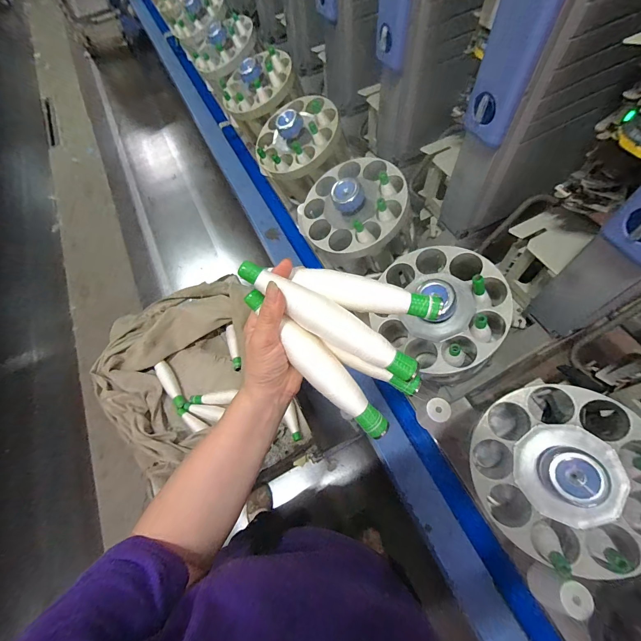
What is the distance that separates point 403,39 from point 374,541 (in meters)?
1.372

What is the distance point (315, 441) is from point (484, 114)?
1094mm

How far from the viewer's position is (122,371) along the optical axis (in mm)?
836

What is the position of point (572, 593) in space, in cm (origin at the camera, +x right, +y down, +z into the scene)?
(37.9, 40.9, 47.4)

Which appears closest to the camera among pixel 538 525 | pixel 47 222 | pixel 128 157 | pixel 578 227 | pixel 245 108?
pixel 538 525

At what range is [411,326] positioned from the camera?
0.600 metres

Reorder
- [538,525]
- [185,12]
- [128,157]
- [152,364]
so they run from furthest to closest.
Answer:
[128,157] → [185,12] → [152,364] → [538,525]

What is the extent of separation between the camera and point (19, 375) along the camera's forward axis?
57.67 inches

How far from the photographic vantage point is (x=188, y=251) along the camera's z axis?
1798 millimetres

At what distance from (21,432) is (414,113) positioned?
6.271ft

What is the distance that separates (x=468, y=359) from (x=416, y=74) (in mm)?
649

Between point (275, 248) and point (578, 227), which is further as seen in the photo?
point (275, 248)

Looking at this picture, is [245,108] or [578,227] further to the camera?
[245,108]

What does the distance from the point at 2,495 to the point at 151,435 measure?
0.979 m

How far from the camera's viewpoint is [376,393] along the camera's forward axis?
1.097 metres

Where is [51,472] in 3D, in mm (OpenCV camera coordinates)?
(-1064, 602, 1250)

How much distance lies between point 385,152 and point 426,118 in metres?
0.144

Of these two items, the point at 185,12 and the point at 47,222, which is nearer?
the point at 185,12

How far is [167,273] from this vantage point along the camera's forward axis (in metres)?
1.715

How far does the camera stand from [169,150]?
2.143 m

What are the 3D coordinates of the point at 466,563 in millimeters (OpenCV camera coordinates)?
(395, 656, 853)

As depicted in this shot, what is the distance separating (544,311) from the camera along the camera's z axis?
2.204ft

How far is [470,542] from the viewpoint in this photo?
87.2cm
